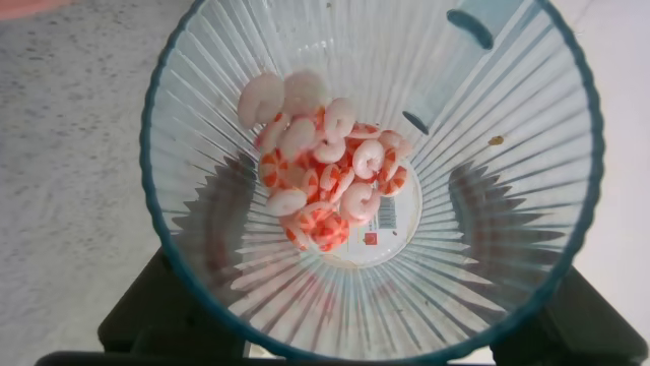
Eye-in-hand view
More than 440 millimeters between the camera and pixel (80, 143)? no
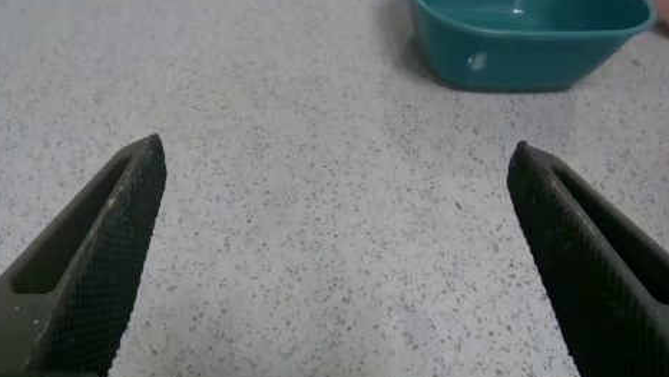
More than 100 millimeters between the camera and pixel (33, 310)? no
